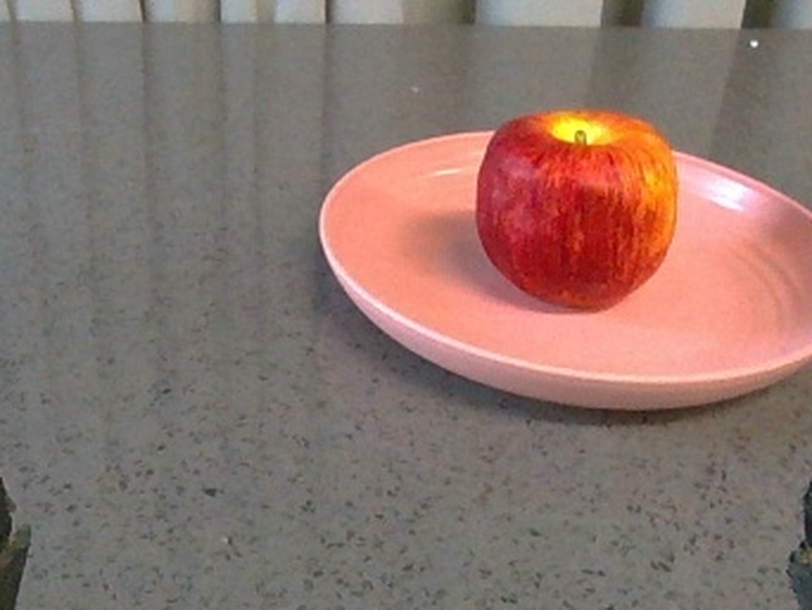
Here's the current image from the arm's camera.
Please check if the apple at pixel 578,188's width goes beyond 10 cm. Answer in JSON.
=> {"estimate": false}
